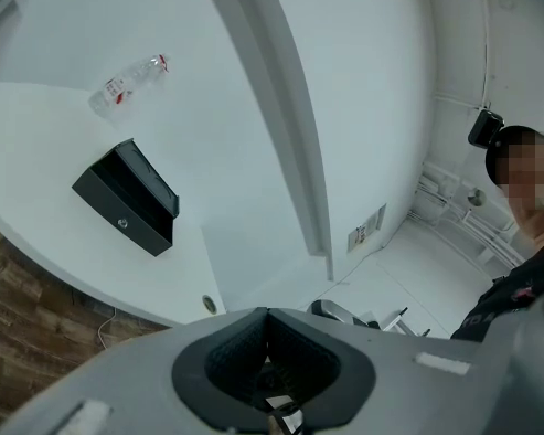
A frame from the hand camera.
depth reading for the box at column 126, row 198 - 13 inches.
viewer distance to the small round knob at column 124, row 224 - 10 inches.
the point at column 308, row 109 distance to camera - 25 inches.
